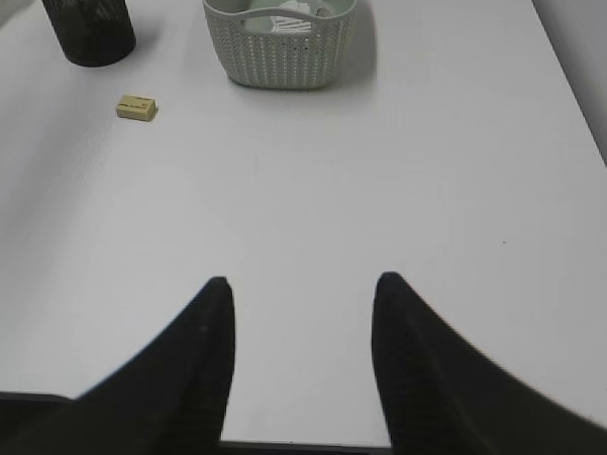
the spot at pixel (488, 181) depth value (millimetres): 450
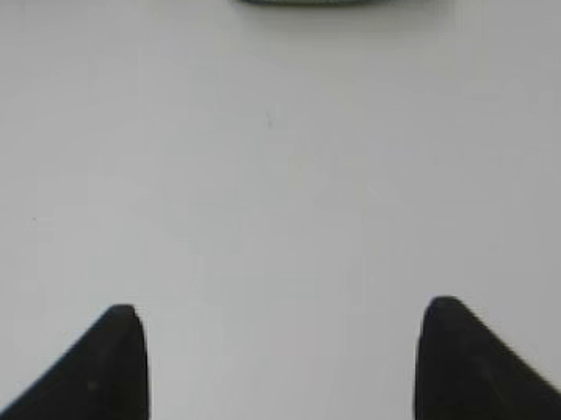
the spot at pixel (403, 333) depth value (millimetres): 373
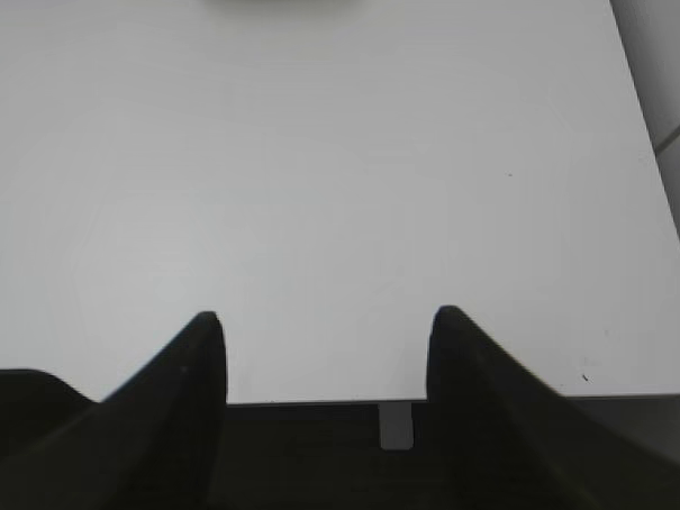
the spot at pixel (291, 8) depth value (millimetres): 469
